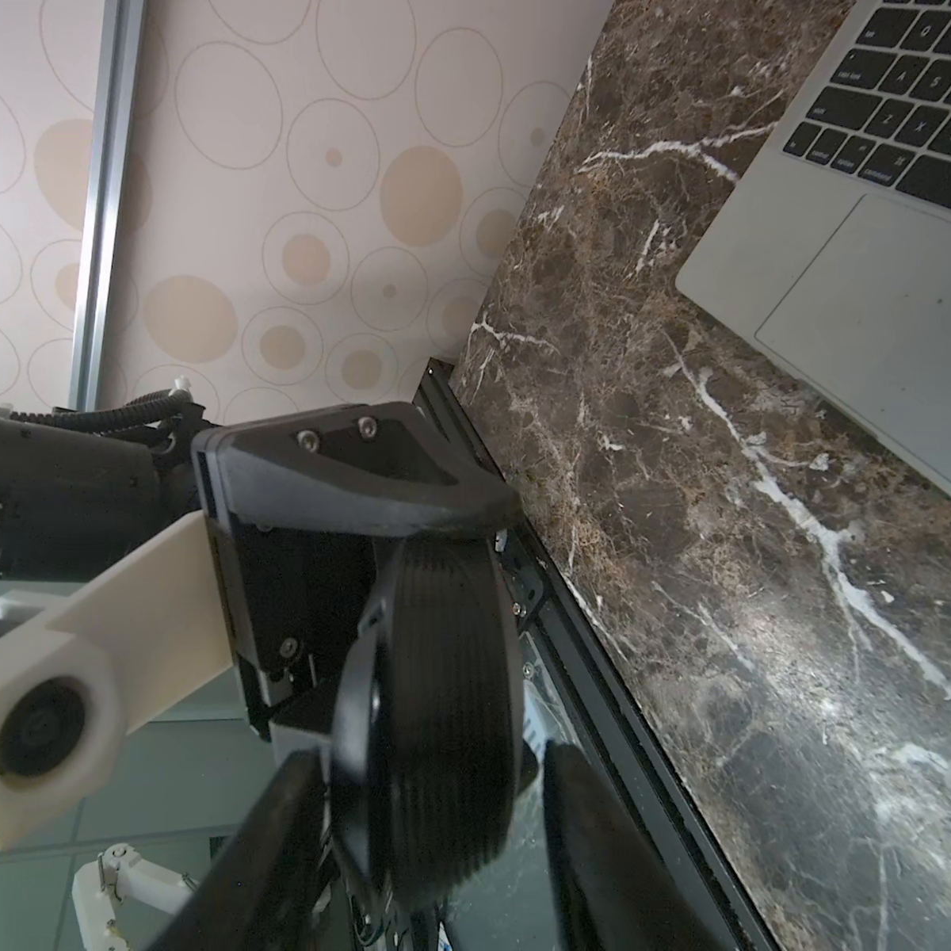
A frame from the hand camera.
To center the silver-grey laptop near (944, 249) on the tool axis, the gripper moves 0.241 m right and 0.064 m up.
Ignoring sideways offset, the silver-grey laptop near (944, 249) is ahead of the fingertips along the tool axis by 0.210 m.
